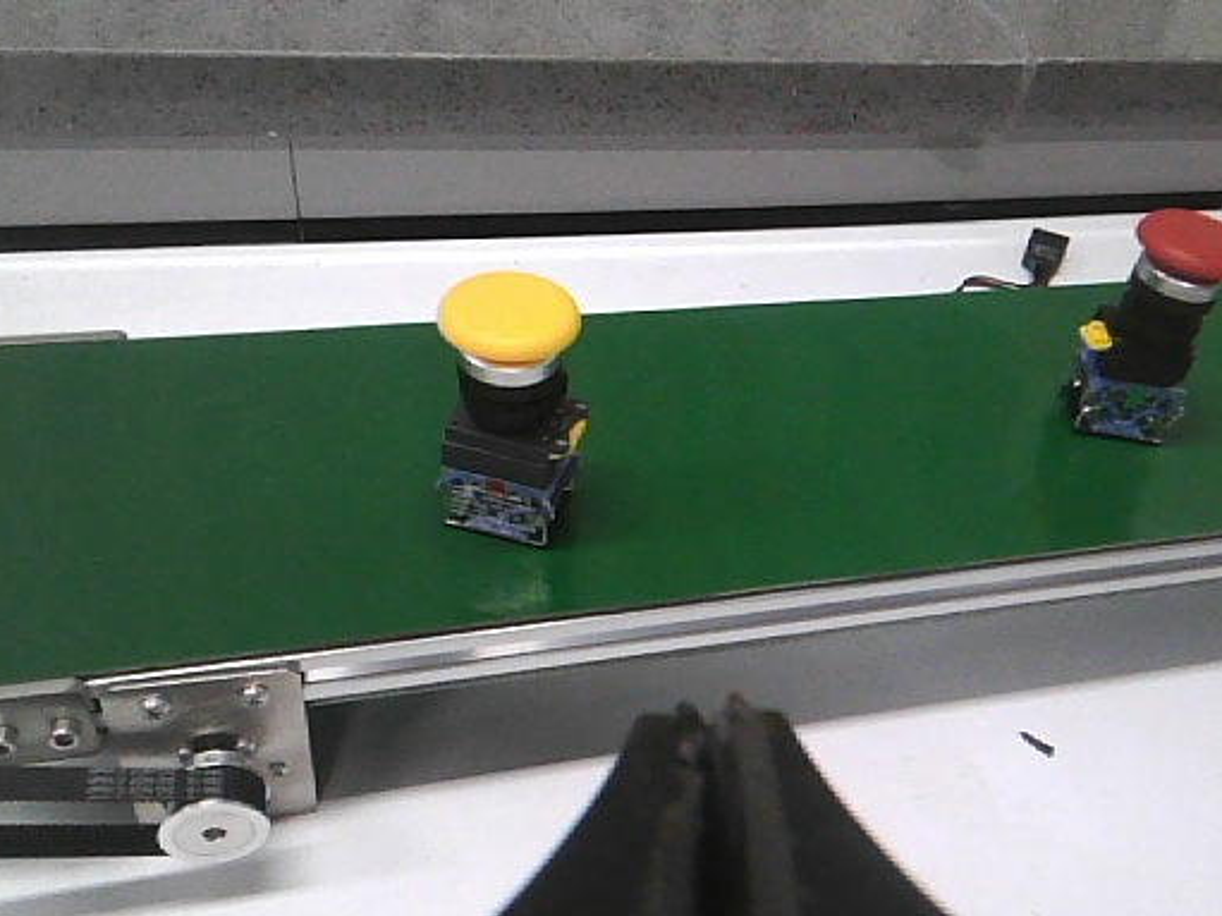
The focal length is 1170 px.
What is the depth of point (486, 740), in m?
0.39
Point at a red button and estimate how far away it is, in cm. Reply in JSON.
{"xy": [1192, 245], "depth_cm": 38.1}
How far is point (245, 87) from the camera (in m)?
0.52
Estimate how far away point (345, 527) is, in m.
0.35
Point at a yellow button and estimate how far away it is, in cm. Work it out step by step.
Pixel: (500, 316)
Endpoints: (441, 318), (579, 318)
Span in the image = 579 - 441 = 138 px
Physical span ~ 3.7 cm
Depth = focal length * physical span / span in the image = 1170 * 3.7 / 138 = 31.4 cm
